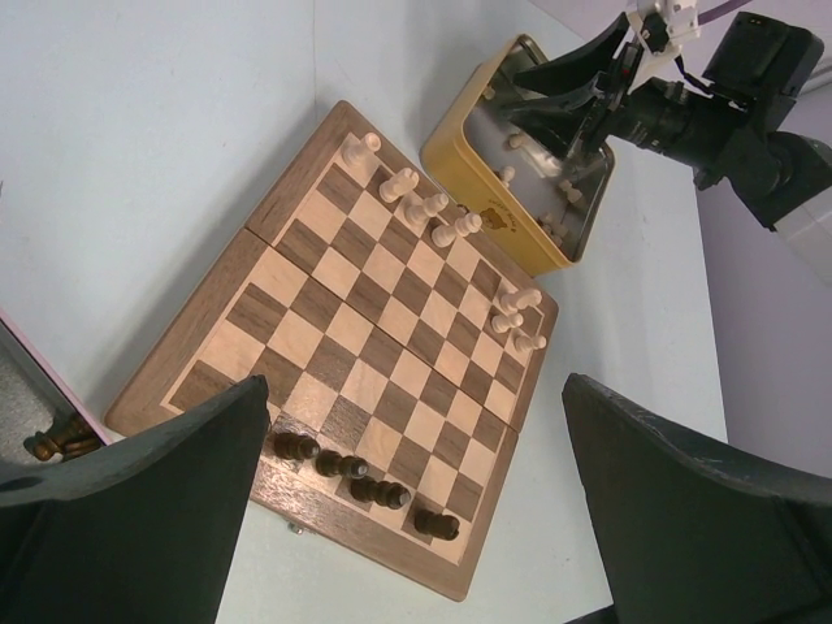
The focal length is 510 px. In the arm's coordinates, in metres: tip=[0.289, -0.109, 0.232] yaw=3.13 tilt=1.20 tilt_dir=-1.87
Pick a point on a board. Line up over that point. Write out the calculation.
Board: at (333, 299)
Where the gripper would land: (212, 407)
Error right in the picture ≈ 0.070 m
Error up in the picture ≈ 0.077 m
Picture right, in the arm's axes = (cos(yaw), sin(yaw)) = (cos(3.13), sin(3.13)) = (-1.000, 0.012)
Picture up, in the arm's axes = (-sin(yaw), cos(yaw)) = (-0.012, -1.000)
Move = error right · picture right + error up · picture up = 0.070 · (-1.000, 0.012) + 0.077 · (-0.012, -1.000) = (-0.071, -0.076) m
Target = tip + move = (0.289, -0.109) + (-0.071, -0.076) = (0.218, -0.185) m
Length of the move = √((-0.071)² + (-0.076)²) = 0.104 m
Lined up before moving (within 0.02 m)? 0.104 ≥ 0.02, so no
